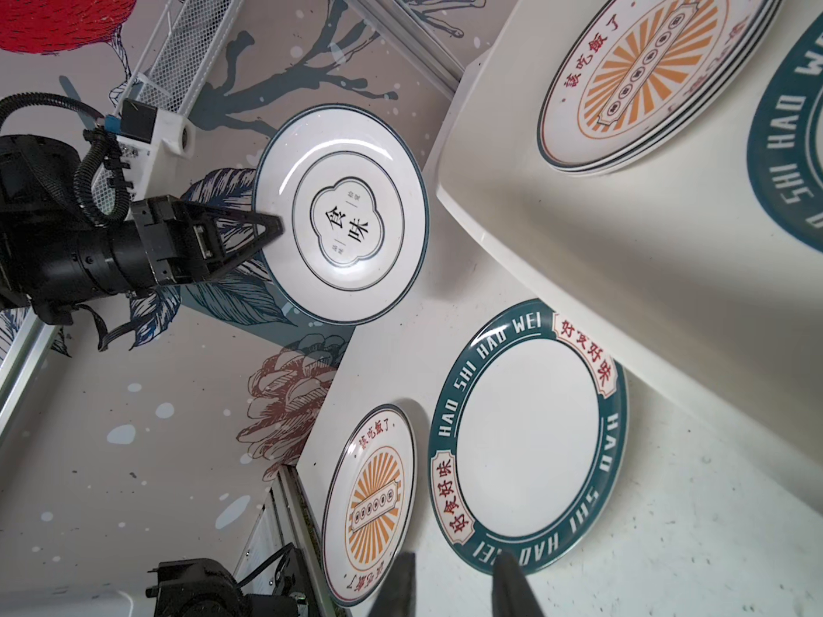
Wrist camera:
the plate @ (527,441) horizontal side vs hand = right
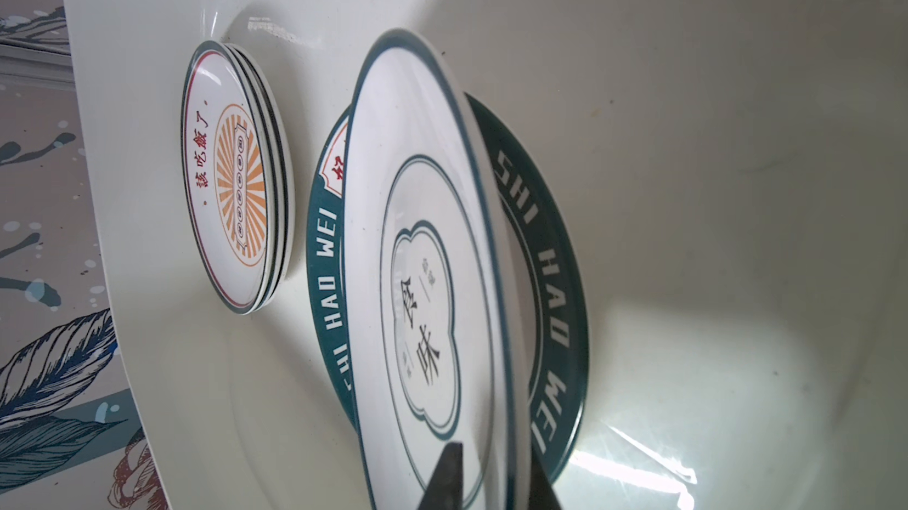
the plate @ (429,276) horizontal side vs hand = left
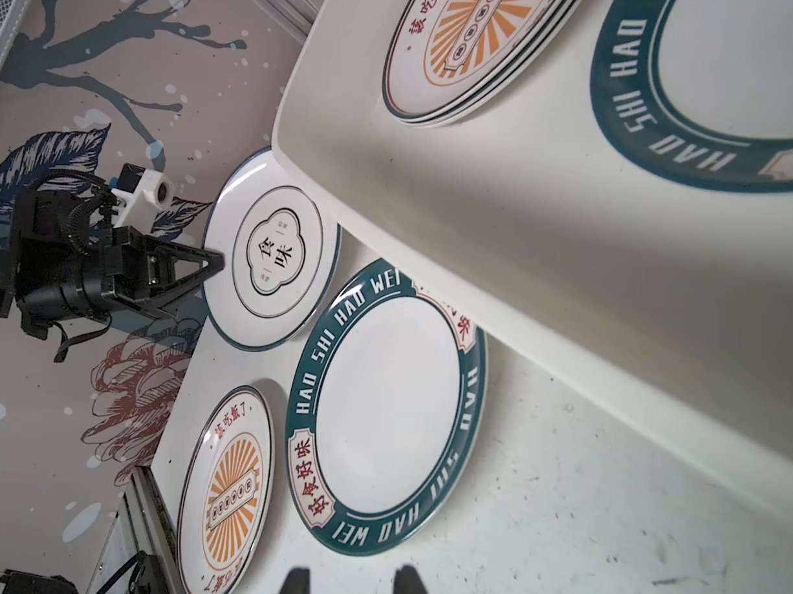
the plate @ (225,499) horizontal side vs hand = left
